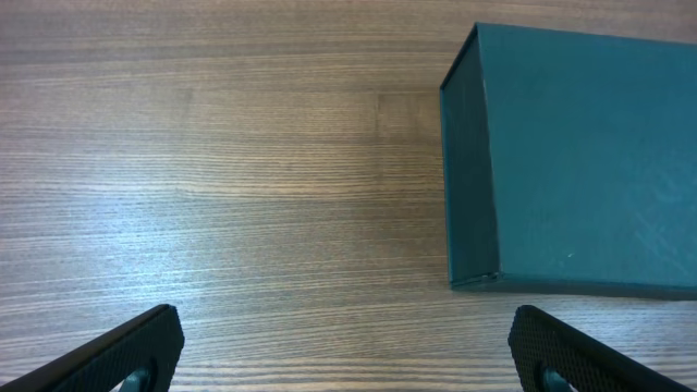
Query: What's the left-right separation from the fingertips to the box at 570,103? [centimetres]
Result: 14.9 right
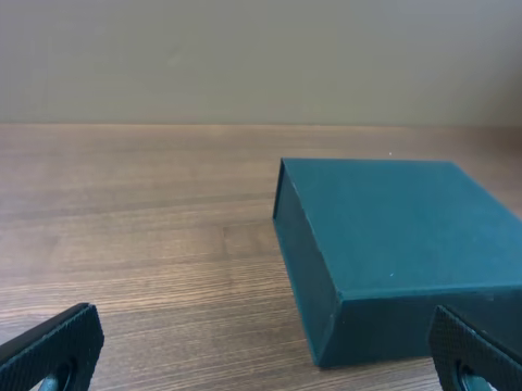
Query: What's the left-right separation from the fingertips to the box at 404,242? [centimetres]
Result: 10.5 right
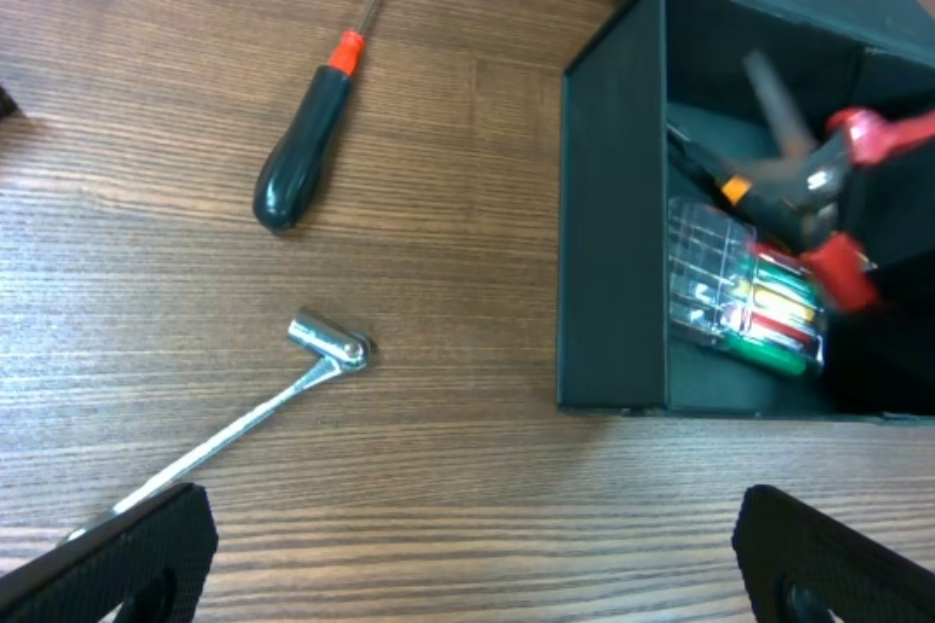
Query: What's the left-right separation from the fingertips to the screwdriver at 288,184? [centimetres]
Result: 7.7 left
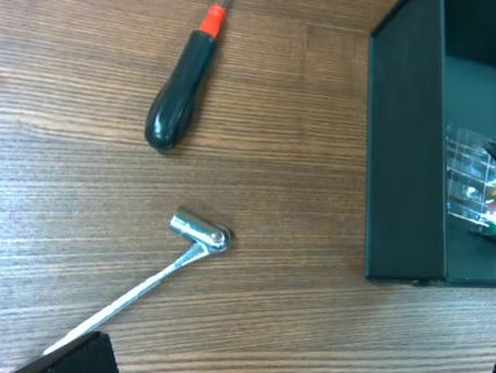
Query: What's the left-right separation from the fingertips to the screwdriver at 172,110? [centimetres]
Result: 7.6 left
